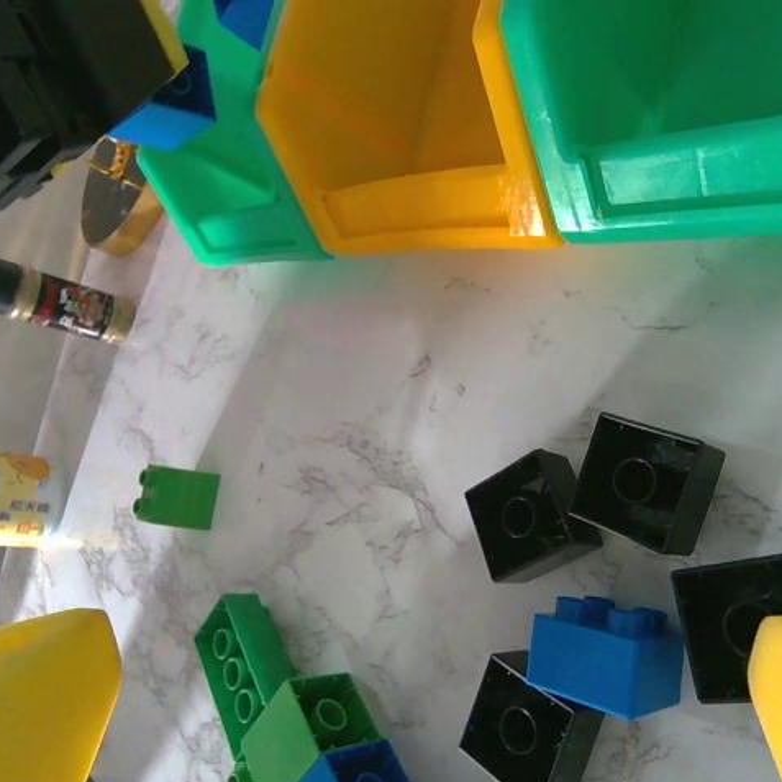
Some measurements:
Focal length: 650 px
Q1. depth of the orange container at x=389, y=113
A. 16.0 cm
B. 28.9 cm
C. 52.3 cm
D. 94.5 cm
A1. B

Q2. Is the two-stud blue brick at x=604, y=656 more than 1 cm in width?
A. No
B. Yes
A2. B

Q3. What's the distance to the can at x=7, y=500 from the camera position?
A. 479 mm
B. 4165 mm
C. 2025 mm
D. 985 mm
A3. A

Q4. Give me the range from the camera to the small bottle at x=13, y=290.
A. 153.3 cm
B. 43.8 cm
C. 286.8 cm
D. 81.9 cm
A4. B

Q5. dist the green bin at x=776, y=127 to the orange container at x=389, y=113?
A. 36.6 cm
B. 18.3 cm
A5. B

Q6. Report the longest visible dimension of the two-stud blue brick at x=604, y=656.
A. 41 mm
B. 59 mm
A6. A

